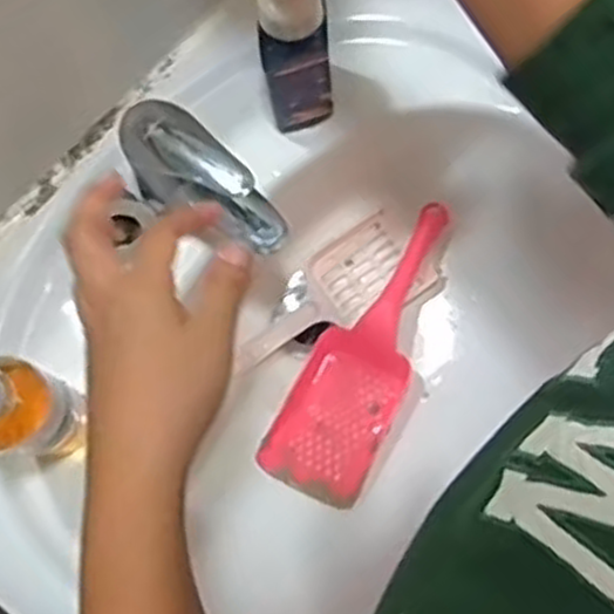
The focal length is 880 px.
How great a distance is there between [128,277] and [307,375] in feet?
1.239

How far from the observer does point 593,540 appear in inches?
9.78

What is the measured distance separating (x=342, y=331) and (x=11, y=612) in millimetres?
314

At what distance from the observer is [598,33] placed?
0.316 metres

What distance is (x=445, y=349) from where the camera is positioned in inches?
30.02

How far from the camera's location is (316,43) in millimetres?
601

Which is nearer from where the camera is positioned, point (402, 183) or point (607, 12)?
point (607, 12)

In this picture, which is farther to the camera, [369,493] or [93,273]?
[369,493]

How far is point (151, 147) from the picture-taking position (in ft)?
1.961

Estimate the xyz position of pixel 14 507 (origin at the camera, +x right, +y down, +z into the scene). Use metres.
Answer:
(-0.192, 0.131, 0.645)

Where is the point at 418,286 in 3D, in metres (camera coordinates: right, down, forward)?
(0.100, -0.019, 0.785)

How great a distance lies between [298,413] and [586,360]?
497 mm

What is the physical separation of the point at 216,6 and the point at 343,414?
35.5 centimetres

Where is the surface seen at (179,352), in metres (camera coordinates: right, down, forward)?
(-0.055, 0.019, 0.407)

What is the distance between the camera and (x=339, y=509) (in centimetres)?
74.2

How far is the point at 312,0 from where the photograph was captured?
579mm

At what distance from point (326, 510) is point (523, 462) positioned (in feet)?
1.530

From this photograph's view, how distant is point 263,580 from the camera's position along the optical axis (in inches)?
28.26

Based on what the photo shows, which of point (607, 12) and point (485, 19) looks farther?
point (485, 19)

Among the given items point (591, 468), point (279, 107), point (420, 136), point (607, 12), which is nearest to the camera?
point (591, 468)

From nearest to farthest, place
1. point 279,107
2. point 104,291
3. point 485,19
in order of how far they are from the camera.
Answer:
point 485,19
point 104,291
point 279,107

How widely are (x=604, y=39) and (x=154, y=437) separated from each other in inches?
9.68

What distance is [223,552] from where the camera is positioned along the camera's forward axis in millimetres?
719
